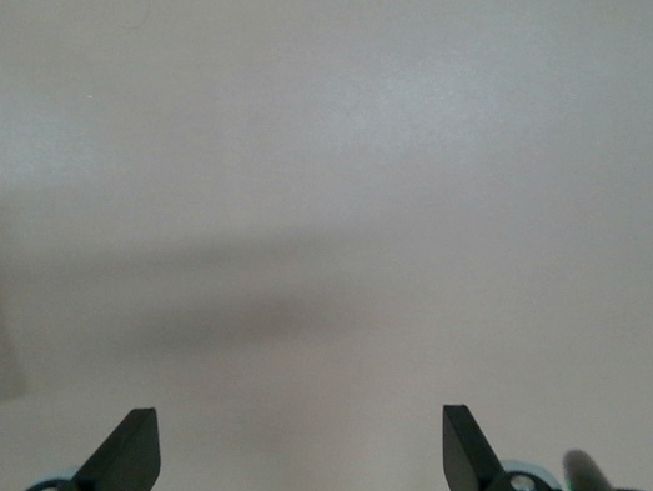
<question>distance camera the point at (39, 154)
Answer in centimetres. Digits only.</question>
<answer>59.1</answer>
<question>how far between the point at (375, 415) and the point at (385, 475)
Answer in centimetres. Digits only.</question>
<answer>8.9</answer>
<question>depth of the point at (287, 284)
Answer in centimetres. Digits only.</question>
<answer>60.7</answer>
